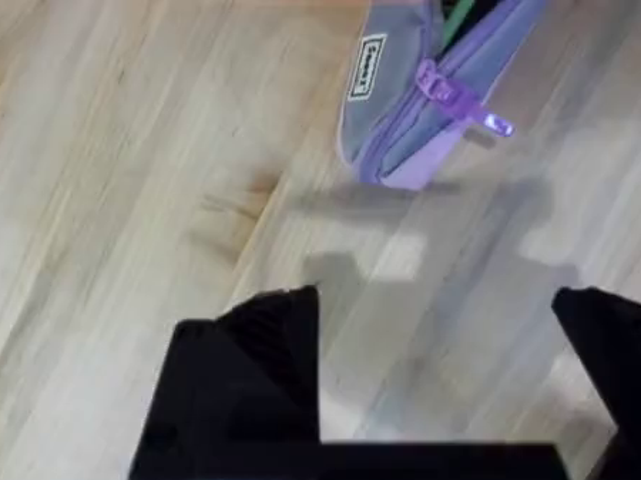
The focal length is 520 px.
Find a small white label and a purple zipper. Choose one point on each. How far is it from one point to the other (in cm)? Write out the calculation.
Small white label: pixel (372, 43), depth ≈ 31.2 cm
Purple zipper: pixel (413, 101), depth ≈ 27.4 cm
Difference across the image ≈ 5.0 cm
Depth difference = 31.2 − 27.4 = 3.8 cm
Straight-line distance = √(difference across the image² + depth difference²) = √(5.0² + 3.8²) = 6.3 cm
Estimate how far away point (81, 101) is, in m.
0.399
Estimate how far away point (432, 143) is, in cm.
32.6
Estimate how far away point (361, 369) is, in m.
0.376
